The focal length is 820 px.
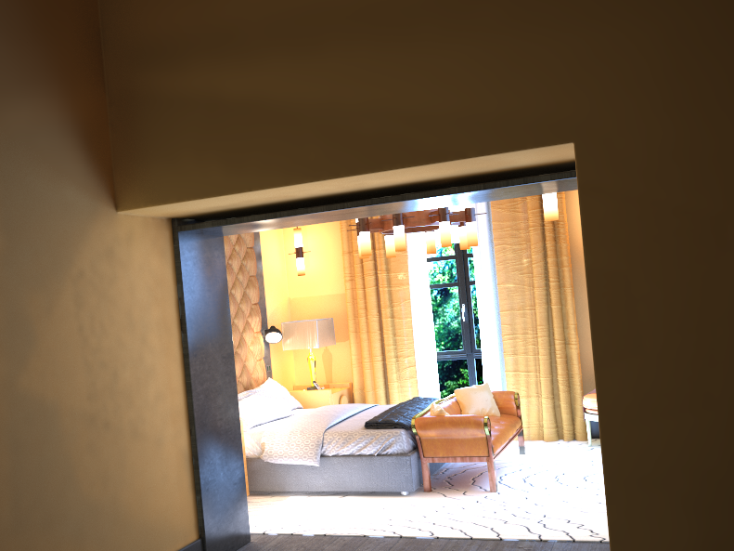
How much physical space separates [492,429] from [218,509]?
106 inches

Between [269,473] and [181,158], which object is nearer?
[181,158]

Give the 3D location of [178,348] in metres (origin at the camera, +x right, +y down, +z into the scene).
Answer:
(-1.17, 0.45, 5.04)

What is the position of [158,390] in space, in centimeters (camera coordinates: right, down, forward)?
(-123, 68, 479)

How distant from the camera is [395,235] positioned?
6.55 m

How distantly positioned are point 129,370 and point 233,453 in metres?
1.22

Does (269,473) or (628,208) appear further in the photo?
(269,473)

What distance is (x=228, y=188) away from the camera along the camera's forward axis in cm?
435

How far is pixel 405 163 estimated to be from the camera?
4030mm

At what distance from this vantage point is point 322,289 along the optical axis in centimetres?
936

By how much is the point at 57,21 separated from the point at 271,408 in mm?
4263

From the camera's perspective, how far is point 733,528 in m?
3.55

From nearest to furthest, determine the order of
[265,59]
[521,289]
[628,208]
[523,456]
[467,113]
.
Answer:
[628,208] < [467,113] < [265,59] < [523,456] < [521,289]

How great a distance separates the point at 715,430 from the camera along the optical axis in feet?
11.7

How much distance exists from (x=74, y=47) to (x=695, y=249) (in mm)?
3265

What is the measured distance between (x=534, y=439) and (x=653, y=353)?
16.3ft

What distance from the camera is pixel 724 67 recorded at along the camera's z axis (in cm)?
357

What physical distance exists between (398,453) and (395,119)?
329cm

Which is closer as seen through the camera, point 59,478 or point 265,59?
point 59,478

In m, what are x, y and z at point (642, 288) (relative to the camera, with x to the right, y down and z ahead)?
(1.21, 0.06, 3.67)

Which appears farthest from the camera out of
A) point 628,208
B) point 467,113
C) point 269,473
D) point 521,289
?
point 521,289

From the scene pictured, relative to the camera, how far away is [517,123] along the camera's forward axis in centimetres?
385

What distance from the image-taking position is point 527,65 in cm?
384
